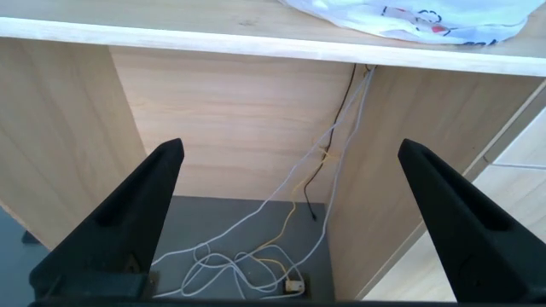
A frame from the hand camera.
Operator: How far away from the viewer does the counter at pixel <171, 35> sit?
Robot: 34.2 cm from the camera.
